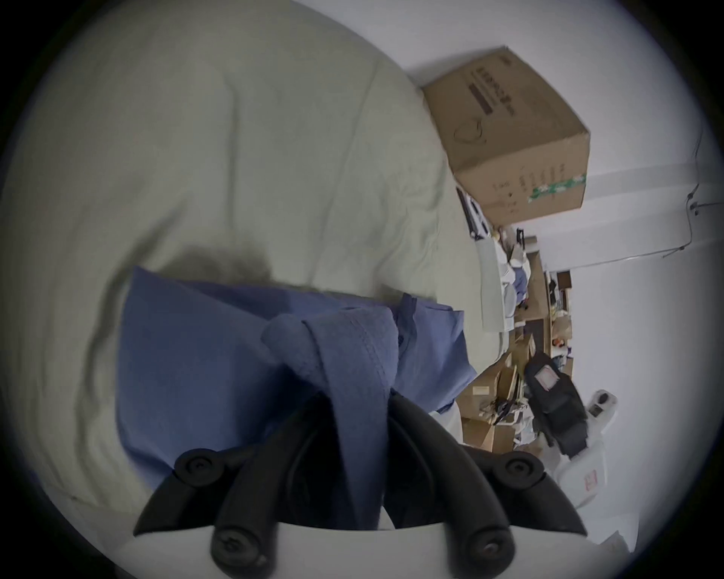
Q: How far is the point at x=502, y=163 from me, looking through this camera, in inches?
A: Approx. 19.0 in
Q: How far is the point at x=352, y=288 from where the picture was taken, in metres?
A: Approx. 0.220 m
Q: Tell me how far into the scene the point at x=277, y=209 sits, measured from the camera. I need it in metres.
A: Approx. 0.172 m
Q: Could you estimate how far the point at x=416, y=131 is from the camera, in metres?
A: Approx. 0.440 m
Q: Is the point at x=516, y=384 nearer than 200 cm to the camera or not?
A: Yes
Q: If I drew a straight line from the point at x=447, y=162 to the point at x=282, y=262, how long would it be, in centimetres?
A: Approx. 63.1 cm
